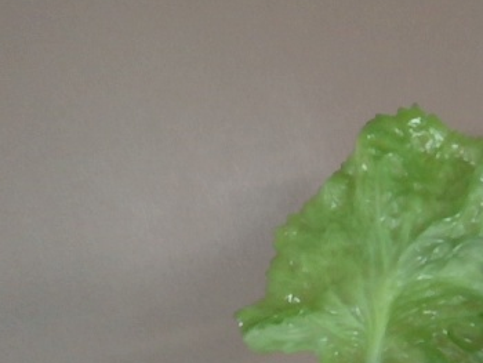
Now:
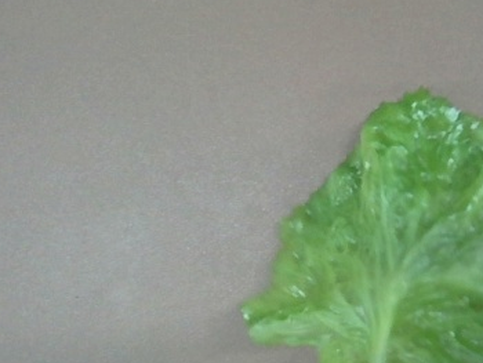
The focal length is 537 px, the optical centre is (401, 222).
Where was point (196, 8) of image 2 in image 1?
[213, 217]
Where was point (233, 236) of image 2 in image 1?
[241, 350]
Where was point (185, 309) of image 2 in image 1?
out of view
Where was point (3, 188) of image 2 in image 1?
[104, 320]
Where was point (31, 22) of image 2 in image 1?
[114, 223]
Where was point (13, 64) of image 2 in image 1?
[105, 248]
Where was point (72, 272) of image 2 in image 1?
out of view
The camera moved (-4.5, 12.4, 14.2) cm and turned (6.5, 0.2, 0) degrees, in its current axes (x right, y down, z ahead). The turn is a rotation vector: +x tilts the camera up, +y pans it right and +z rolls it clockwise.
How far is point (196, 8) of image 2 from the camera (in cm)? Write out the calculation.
Match in image 1: (213, 217)
Lens distortion: small
With the camera's turn undone = (213, 217) rotated by (-6.5, -0.2, 0) degrees = (210, 278)
Parallax in y = 278 − 8 = 270 px
Pixels from centre = 278 − 222 = 56 px
Depth = (focal length × move down − pixels from centre × move ahead) / parallax = (537 × 12.4 − 56 × 14.2) / 270 = (6658.8 − 795.2) / 270 = 5863.6 / 270 = 21.7 cm
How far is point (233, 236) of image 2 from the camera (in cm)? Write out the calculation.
Match in image 1: (241, 350)
Lens distortion: small
With the camera's turn undone = (241, 350) rotated by (-6.5, -0.2, 0) degrees = (233, 417)
Parallax in y = 417 − 236 = 181 px
Pixels from centre = 417 − 222 = 195 px
Depth = (focal length × move down − pixels from centre × move ahead) / parallax = (537 × 12.4 − 195 × 14.2) / 181 = (6658.8 − 2769) / 181 = 3889.8 / 181 = 21.5 cm
